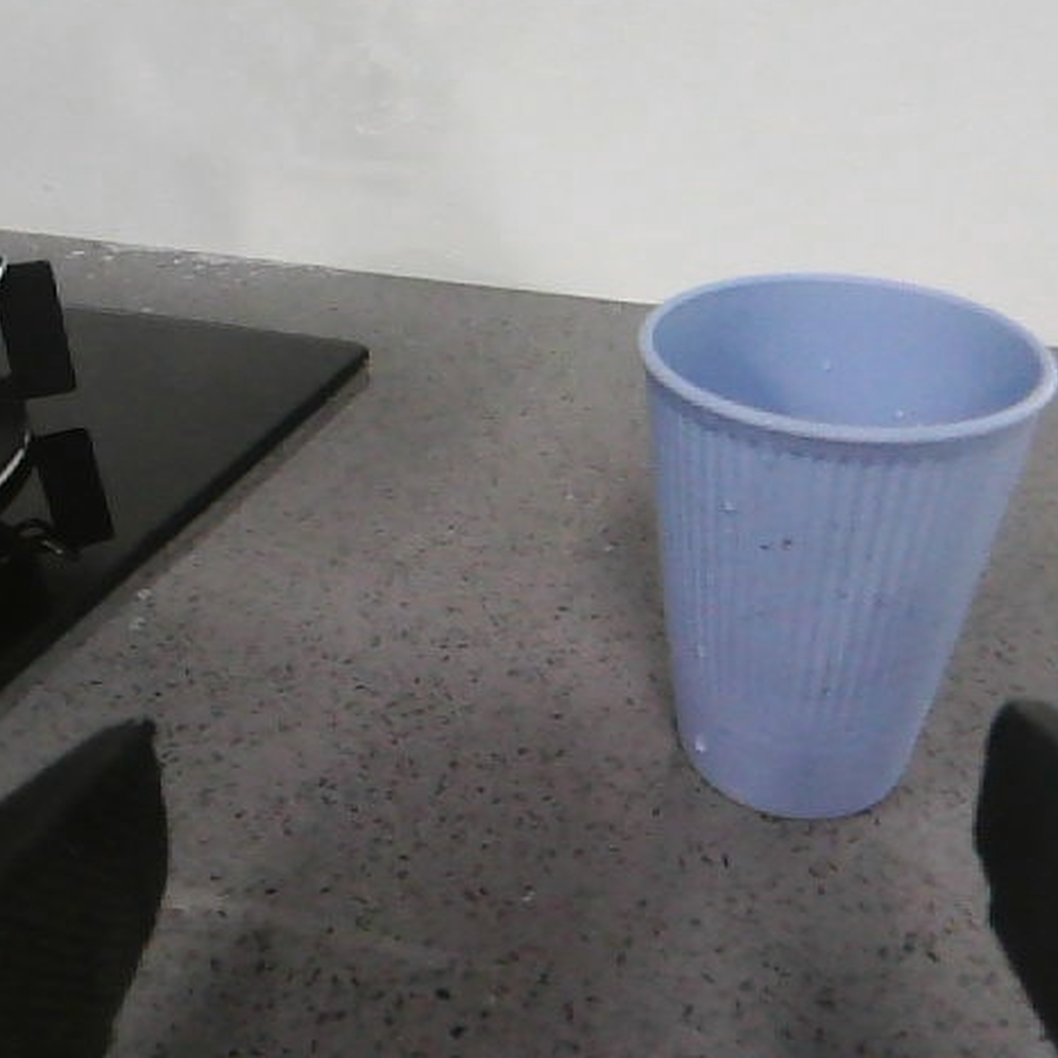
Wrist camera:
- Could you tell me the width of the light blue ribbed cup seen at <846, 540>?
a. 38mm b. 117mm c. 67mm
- c. 67mm
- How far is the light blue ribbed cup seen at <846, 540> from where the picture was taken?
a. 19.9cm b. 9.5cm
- a. 19.9cm
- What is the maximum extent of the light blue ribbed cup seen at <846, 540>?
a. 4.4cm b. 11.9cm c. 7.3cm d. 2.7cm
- b. 11.9cm
